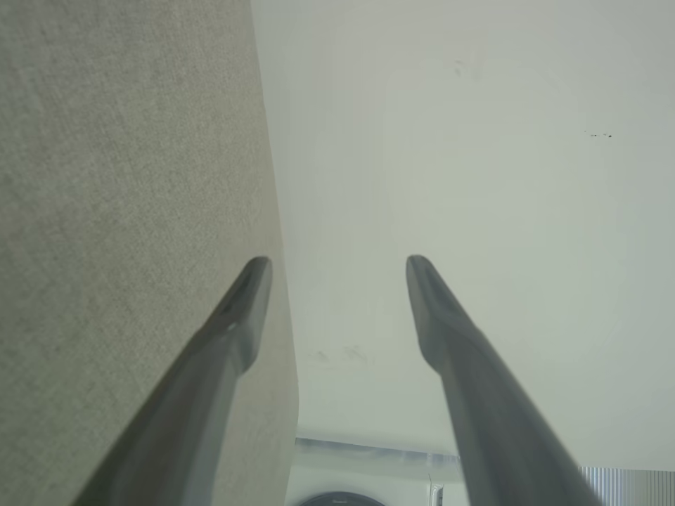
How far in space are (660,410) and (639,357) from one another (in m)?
0.283

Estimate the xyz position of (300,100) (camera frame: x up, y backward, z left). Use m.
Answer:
(0.259, -0.573, 0.063)

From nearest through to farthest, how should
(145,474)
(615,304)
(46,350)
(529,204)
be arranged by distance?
(145,474) < (46,350) < (529,204) < (615,304)

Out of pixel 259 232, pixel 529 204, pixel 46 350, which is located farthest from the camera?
pixel 529 204

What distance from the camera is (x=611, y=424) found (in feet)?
3.217

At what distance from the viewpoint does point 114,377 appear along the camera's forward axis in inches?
6.74

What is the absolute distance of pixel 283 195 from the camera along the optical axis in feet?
2.248

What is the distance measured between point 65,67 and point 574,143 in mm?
683

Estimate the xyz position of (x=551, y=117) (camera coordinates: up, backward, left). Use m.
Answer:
(0.226, -0.543, -0.356)

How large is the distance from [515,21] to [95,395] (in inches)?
24.79

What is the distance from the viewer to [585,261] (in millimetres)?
691

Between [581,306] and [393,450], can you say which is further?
[393,450]

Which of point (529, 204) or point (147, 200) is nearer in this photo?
point (147, 200)

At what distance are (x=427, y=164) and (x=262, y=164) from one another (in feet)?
1.228

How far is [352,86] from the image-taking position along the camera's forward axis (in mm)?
550

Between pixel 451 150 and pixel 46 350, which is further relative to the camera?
pixel 451 150

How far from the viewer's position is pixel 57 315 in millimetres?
139

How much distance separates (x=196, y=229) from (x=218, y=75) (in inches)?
4.41

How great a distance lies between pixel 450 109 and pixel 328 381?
84.2 cm

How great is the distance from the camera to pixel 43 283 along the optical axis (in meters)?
0.132

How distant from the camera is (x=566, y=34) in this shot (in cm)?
47.0

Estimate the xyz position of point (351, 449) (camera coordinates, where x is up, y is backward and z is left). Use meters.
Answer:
(-0.715, -1.257, -0.052)

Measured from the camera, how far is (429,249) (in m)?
0.727
